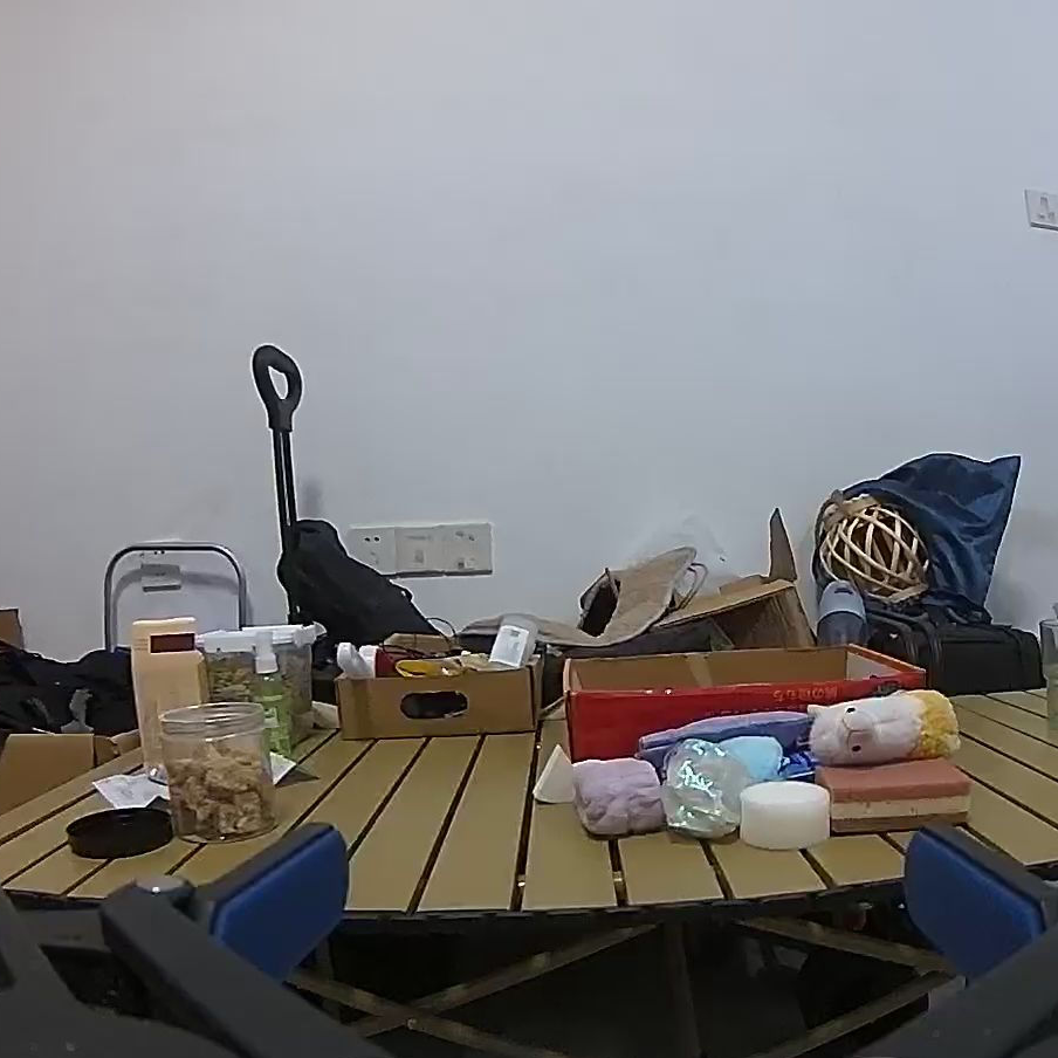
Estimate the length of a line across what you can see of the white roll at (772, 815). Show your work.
True size ≈ 5.7 cm
Opposite edges: (741, 815), (829, 815)
Size in the image = 829 - 741 = 88 px
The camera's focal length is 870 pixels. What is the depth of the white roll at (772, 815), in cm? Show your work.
Distance from the camera = focal length × true size / size in the image = 870 × 5.7 / 88 = 56.4 cm
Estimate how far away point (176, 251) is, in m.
1.42
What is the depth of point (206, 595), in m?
1.47
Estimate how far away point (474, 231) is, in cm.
147.5
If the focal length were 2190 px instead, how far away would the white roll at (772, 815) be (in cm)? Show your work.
Distance from the camera = focal length × true size / size in the image = 2190 × 5.7 / 88 = 141.9 cm
